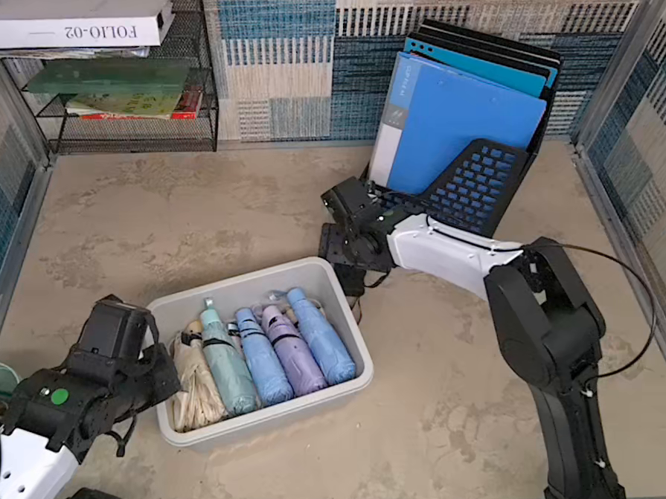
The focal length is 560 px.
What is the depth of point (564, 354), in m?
0.56
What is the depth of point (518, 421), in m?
0.86
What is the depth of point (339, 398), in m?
0.75
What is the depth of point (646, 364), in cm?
91.4
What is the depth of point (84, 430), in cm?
52.1
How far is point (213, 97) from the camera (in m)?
1.14
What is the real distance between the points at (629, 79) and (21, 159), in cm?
125.0
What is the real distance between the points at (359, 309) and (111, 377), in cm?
49.5
